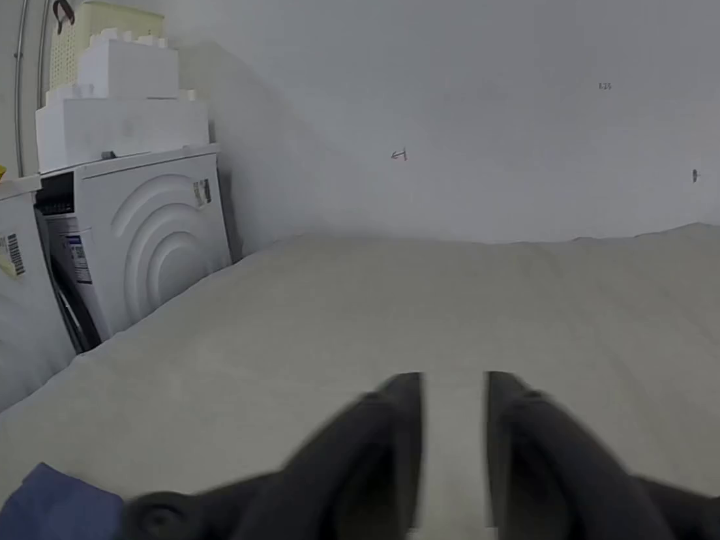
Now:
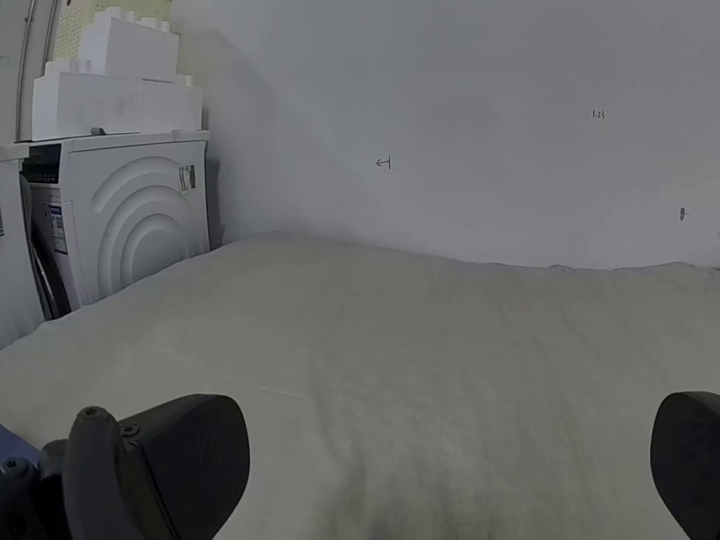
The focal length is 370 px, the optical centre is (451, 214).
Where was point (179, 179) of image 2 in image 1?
[194, 195]
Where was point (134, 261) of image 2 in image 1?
[160, 282]
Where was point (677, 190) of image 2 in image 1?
[688, 154]
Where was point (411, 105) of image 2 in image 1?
[420, 95]
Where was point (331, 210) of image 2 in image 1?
[351, 208]
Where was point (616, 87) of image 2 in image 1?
[619, 59]
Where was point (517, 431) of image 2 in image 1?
[584, 395]
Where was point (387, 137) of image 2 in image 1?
[400, 129]
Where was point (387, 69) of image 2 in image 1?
[392, 62]
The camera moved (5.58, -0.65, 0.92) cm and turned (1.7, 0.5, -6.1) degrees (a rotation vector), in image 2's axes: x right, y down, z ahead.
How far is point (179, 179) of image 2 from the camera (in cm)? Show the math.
Match in image 1: (194, 195)
Lens distortion: too large to triangulate
Depth ≈ 89.7 cm
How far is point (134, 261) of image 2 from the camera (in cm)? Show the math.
Match in image 1: (160, 282)
Lens distortion: too large to triangulate
Depth ≈ 72.4 cm
